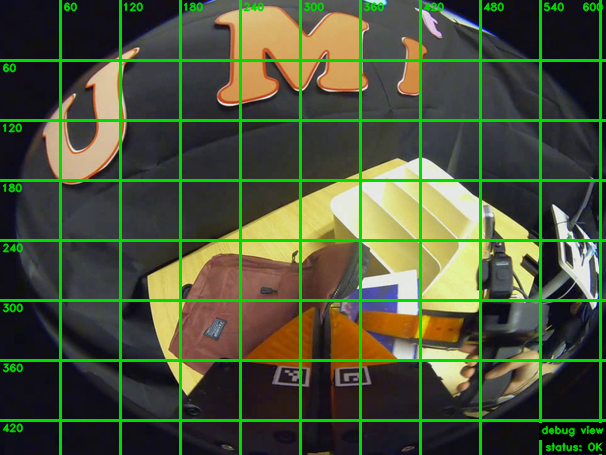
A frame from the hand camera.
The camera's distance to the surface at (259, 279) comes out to 40.6 cm.
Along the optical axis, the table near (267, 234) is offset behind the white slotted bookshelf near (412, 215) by 16.7 cm.
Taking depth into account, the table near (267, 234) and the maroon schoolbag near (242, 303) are 26.4 cm apart.
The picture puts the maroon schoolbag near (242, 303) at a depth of 37.0 cm.
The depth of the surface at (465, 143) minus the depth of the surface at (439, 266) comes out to 45.0 cm.
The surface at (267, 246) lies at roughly 55.1 cm from the camera.
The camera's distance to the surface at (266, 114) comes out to 37.1 cm.
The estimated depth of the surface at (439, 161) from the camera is 88.9 cm.
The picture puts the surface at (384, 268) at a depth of 29.7 cm.
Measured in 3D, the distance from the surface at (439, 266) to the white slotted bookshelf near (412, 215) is 17.3 cm.
